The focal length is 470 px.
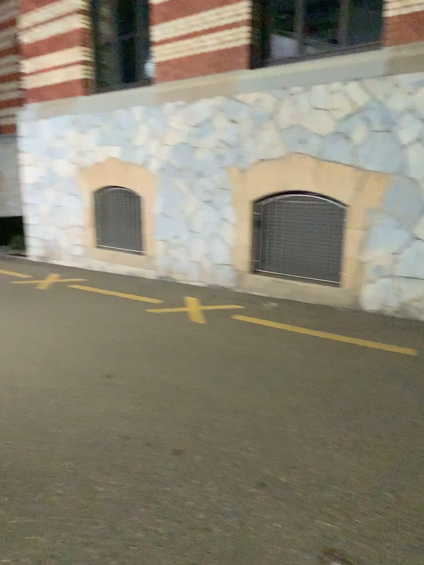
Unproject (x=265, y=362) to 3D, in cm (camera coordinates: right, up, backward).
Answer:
(46, -74, -403)

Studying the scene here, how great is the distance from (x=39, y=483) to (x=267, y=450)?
4.18 ft

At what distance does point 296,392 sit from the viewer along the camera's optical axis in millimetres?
3453

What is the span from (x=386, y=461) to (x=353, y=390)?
34.7 inches

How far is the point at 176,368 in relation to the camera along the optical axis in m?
3.95

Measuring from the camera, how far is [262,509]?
2260mm

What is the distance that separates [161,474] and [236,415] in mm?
765

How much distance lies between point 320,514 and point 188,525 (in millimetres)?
626

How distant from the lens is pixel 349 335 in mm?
4602

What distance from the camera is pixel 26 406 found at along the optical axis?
3.39m

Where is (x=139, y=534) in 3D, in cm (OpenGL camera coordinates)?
(-33, -117, -213)

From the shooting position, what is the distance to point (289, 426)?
3002mm

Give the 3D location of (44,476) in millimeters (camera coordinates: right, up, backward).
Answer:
(-918, -1102, -2578)

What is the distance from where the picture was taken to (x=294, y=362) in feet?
13.2

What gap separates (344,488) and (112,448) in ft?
4.41

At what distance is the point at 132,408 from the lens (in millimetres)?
3305

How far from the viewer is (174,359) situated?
4141 mm
